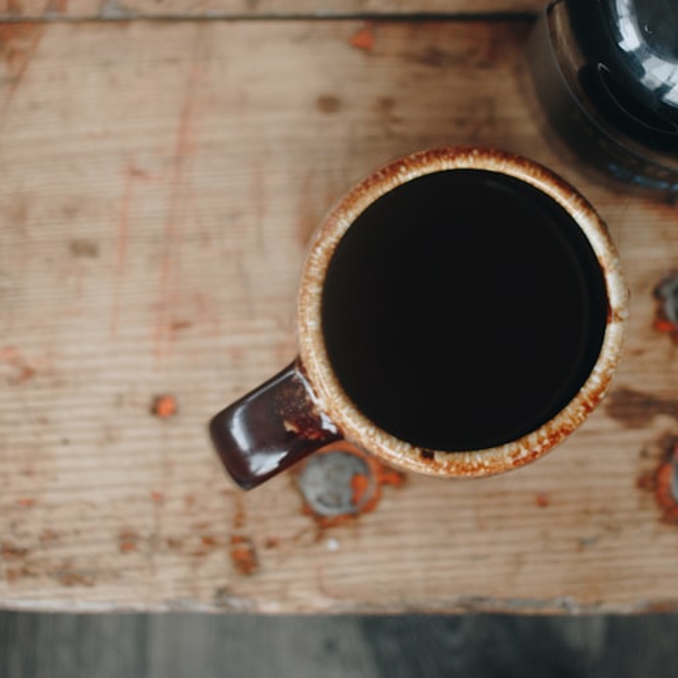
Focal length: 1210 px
Query: check: width of the speckled mug rim at <467, 457> < 0.03 metres?
Result: no
Query: how wide would u say the ceramic mug is
(in metres) Round it.
Result: 0.09
Query: What depth does the camera see the speckled mug rim at <467, 457> at? (in metres) Round it.
Result: 0.29
Query: what is distance of the ceramic mug to the camera
(in metres) Round it.
Result: 0.34
